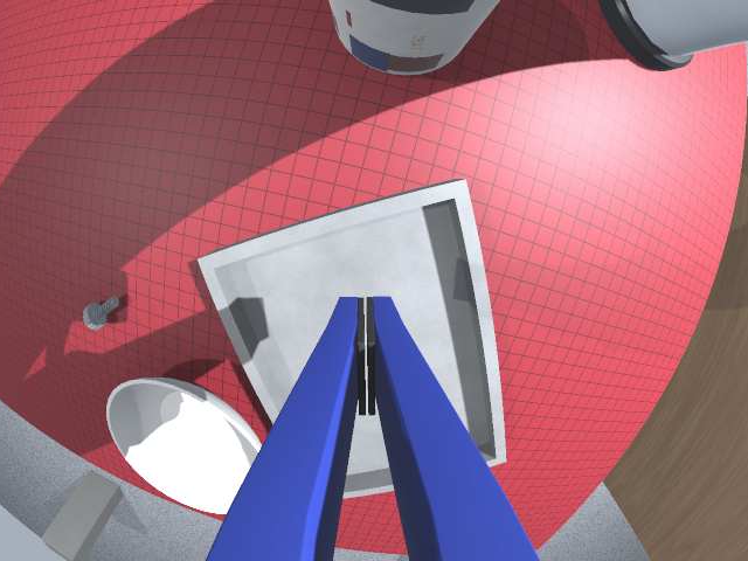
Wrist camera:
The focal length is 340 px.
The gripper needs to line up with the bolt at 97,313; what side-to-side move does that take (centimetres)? Roughly 19.1 cm to the left.
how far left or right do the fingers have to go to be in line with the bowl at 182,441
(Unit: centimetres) Should be 15.3 cm to the left.
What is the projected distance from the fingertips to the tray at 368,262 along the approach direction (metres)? 0.079 m from the fingertips.
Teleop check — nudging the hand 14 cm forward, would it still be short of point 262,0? No.
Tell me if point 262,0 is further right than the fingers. No.
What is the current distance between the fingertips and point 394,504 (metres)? 0.232 m away.
